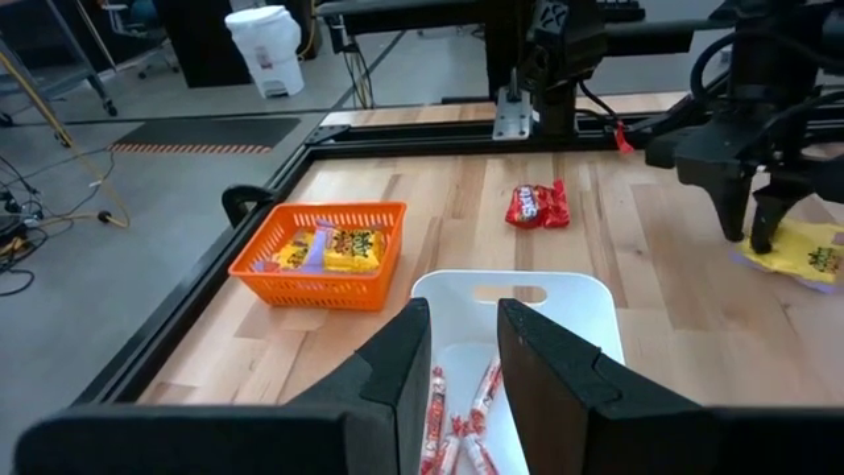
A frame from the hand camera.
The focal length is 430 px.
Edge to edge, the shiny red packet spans 2.7 inches.
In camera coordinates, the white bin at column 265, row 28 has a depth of 124.9 inches.
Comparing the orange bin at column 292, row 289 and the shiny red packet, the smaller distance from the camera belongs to the orange bin.
